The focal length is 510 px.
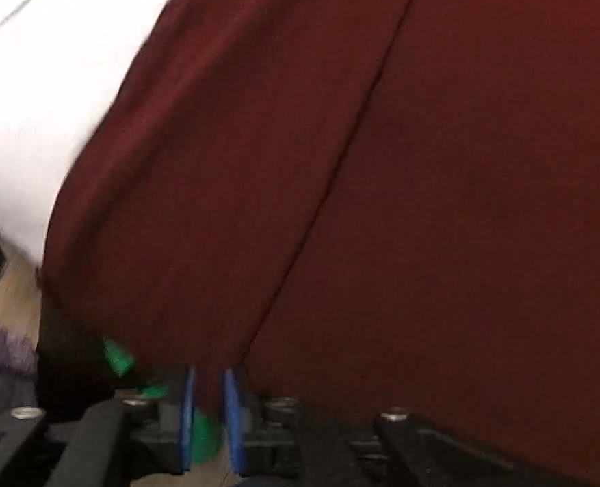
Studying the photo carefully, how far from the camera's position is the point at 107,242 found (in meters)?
0.209

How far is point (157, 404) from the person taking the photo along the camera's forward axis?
0.310 feet

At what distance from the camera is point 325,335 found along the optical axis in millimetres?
172

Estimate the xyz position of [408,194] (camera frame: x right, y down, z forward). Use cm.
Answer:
(3.8, -1.7, 17.6)

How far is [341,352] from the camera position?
0.555 feet

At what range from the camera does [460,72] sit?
181 millimetres

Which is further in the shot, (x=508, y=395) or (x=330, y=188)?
(x=330, y=188)

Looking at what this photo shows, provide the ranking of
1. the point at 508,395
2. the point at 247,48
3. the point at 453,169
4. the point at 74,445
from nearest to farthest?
the point at 74,445
the point at 508,395
the point at 453,169
the point at 247,48

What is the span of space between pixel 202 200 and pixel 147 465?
0.426 ft

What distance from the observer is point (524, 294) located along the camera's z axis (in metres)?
0.154

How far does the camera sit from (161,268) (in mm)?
197

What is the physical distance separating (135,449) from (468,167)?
140mm

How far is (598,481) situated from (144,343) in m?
0.178

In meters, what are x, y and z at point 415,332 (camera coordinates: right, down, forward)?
(0.038, 0.029, 0.163)

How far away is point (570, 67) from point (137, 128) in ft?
0.606

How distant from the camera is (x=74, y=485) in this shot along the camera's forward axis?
6.0 cm

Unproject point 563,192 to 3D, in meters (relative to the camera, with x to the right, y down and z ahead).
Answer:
(0.091, -0.017, 0.158)

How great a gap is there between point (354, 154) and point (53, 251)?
0.144 meters

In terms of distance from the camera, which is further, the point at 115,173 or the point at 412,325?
the point at 115,173

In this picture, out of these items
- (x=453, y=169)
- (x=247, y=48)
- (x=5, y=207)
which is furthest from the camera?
(x=5, y=207)

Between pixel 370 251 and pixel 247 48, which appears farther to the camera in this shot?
pixel 247 48

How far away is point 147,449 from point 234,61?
17.4 cm

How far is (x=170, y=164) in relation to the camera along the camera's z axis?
0.681 feet
